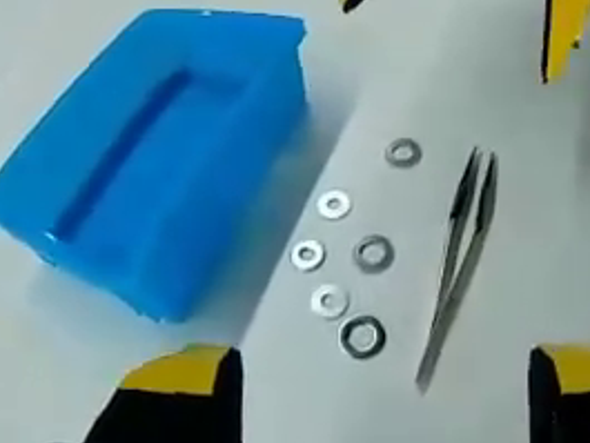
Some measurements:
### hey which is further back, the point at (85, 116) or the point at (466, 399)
The point at (85, 116).

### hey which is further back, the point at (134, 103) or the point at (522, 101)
The point at (134, 103).

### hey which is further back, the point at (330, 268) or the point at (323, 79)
The point at (323, 79).

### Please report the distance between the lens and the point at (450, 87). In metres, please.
Around 0.257 metres.

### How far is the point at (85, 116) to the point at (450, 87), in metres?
Around 0.218 metres.

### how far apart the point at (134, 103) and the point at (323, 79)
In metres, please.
Around 0.124 metres.

